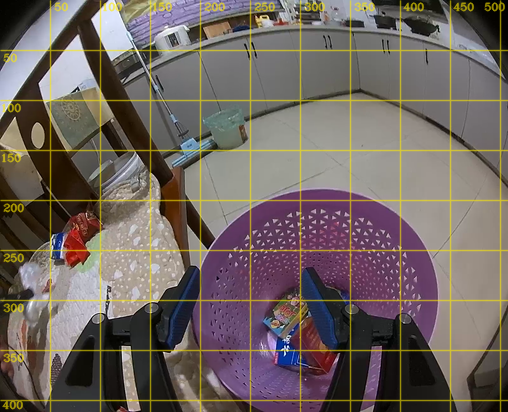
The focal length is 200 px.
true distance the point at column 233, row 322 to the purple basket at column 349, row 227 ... 0.176 meters
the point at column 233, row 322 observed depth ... 0.202 meters
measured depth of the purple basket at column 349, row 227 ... 0.212 meters
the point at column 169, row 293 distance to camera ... 0.085 meters
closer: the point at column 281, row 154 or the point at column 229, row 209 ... the point at column 229, row 209
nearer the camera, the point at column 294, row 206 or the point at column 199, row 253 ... the point at column 294, row 206
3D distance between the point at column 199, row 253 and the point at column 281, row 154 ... 0.677 meters
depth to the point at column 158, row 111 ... 1.158 meters
